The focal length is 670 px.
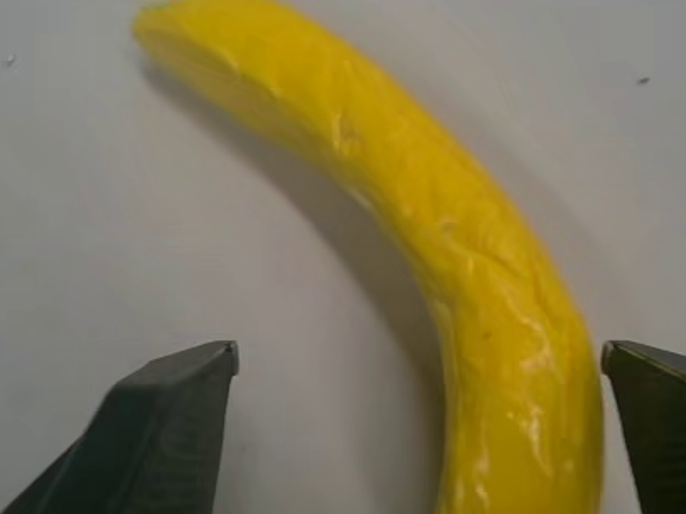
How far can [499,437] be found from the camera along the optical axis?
84mm

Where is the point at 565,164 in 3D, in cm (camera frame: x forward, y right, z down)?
(13.0, 4.4, -1.8)

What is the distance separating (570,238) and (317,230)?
0.050 metres

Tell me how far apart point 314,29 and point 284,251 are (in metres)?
0.044

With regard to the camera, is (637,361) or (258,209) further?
(258,209)

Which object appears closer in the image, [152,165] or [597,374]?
[597,374]

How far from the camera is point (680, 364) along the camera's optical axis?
0.080 meters

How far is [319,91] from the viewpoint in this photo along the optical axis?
0.361 feet

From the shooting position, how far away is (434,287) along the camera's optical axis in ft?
0.317

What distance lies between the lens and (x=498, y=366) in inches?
3.45

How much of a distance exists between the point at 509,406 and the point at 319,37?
70 mm

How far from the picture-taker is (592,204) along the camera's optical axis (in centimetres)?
12.7

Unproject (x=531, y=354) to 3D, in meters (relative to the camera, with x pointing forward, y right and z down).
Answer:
(0.087, 0.025, 0.013)

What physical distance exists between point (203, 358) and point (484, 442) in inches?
1.55

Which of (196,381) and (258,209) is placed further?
(258,209)

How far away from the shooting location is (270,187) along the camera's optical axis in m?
0.143

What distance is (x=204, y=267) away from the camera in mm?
140

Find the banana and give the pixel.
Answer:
[479, 336]
